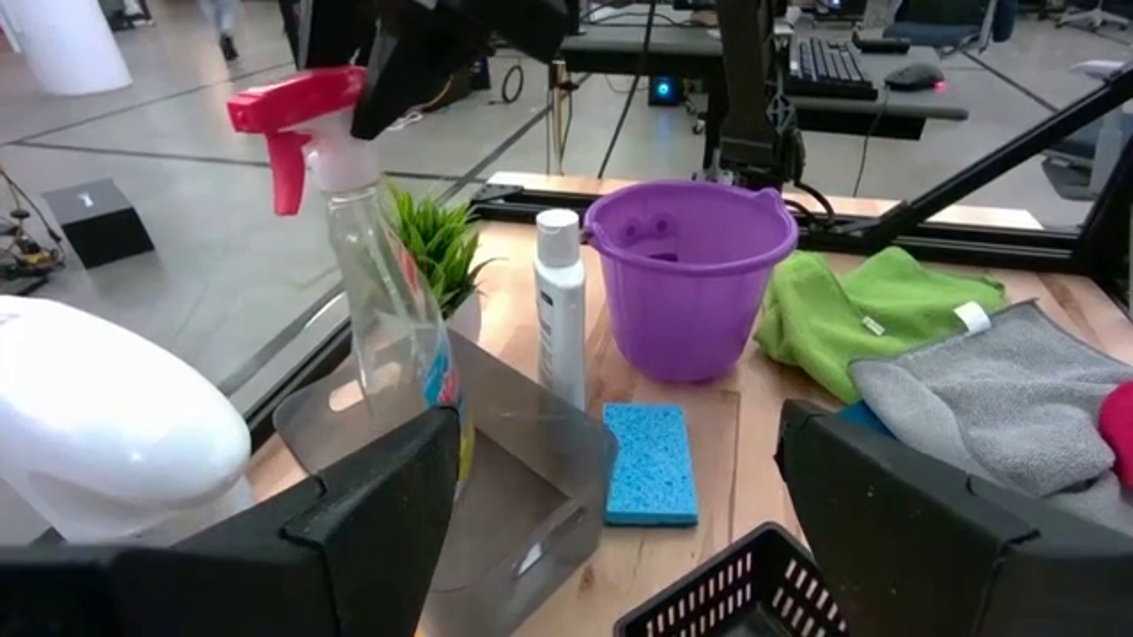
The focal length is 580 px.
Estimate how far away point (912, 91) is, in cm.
103.4
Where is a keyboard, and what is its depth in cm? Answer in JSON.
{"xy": [824, 73], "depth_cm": 104.5}
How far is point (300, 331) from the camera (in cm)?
205.1
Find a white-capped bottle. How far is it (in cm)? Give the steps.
Location: (560, 273)
Opposite edges: (539, 309), (585, 309)
Span in the image = 585 - 539 = 46 px
Physical span ≈ 3.0 cm
Distance = focal length × physical span / span in the image = 580 × 3.0 / 46 = 37.8 cm
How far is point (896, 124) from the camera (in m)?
0.994
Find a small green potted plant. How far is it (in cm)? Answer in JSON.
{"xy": [438, 236], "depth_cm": 44.3}
